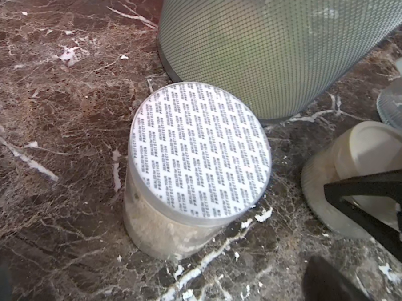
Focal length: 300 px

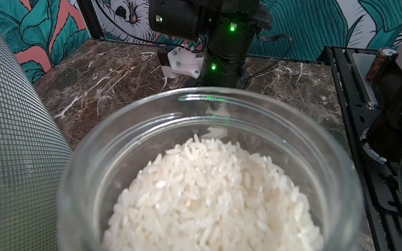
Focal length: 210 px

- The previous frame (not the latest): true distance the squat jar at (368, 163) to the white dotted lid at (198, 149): 163 millimeters
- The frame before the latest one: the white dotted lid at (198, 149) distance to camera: 171 millimeters
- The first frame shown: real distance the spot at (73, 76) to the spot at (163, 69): 105 millimeters
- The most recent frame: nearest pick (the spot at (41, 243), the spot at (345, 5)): the spot at (41, 243)
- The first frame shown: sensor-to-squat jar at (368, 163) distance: 266 millimeters
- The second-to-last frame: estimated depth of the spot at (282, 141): 354 millimeters
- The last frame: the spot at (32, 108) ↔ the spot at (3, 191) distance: 71 millimeters
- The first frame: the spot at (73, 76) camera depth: 305 millimeters
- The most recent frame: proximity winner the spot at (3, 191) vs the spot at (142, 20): the spot at (3, 191)
